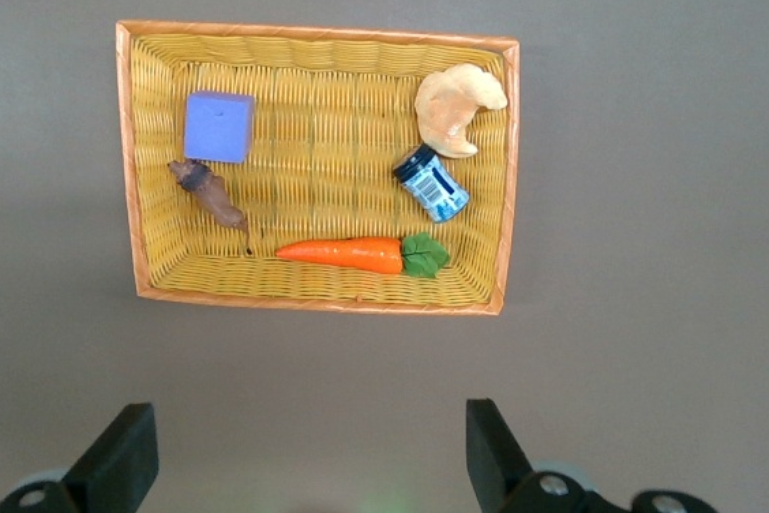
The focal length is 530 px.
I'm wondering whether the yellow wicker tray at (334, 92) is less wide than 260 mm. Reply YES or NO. NO
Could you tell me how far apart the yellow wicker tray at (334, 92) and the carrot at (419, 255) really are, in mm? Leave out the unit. 200
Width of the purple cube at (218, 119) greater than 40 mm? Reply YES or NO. YES
